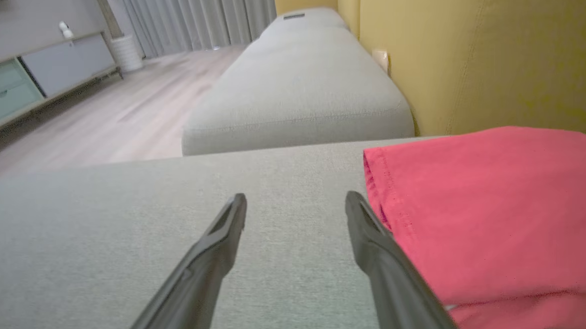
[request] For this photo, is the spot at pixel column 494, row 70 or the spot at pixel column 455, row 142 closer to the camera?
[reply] In the comparison between the spot at pixel column 494, row 70 and the spot at pixel column 455, row 142, the closer to the camera is the spot at pixel column 455, row 142.
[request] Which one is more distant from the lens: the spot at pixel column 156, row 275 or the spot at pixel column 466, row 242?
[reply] Of the spot at pixel column 156, row 275 and the spot at pixel column 466, row 242, the more distant from the viewpoint is the spot at pixel column 156, row 275.
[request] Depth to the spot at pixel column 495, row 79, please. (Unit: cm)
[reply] The depth at the spot at pixel column 495, row 79 is 40.9 cm.
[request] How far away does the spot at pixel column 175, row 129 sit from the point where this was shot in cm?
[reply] From where the picture was taken, the spot at pixel column 175, row 129 is about 142.8 cm away.
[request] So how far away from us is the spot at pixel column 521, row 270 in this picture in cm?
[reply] The spot at pixel column 521, row 270 sits 13.0 cm from the camera.
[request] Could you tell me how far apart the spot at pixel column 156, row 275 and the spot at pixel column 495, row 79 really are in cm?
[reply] The actual distance between the spot at pixel column 156, row 275 and the spot at pixel column 495, row 79 is close to 55.4 cm.
